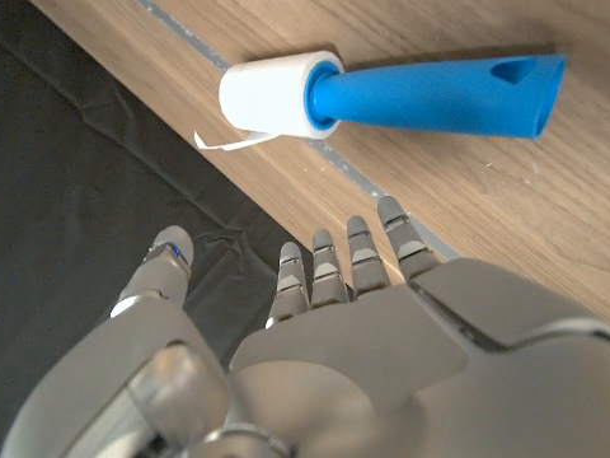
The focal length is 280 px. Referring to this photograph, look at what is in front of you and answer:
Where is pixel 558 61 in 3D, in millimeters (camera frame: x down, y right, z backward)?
(-59, 97, -119)

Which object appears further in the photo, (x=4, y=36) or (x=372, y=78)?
(x=4, y=36)

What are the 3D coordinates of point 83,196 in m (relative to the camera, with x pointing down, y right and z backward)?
(-0.055, -0.409, -0.490)

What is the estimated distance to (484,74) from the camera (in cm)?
13.0

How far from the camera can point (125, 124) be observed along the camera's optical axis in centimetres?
54.5

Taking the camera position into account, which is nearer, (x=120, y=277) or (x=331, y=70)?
(x=331, y=70)

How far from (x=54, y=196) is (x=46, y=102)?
0.201 m

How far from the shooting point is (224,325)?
455mm

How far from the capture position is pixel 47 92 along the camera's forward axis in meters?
0.546

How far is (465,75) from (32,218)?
651 millimetres

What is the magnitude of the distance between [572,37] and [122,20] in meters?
0.460

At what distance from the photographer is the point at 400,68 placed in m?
0.155

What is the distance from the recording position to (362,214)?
0.327 metres

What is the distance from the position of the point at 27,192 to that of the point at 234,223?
0.383 m

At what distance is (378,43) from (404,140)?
2.59 inches

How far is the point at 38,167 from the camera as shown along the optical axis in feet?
1.630

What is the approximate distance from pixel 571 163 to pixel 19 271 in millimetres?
687

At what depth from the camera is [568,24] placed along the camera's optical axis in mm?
129

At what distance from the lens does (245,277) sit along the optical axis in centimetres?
48.3

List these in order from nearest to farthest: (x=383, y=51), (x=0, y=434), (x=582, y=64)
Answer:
(x=582, y=64)
(x=383, y=51)
(x=0, y=434)

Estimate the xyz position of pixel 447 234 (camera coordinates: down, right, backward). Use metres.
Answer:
(0.005, 0.127, -0.265)

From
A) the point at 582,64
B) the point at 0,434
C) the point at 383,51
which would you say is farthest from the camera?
the point at 0,434

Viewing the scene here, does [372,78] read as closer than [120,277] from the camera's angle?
Yes
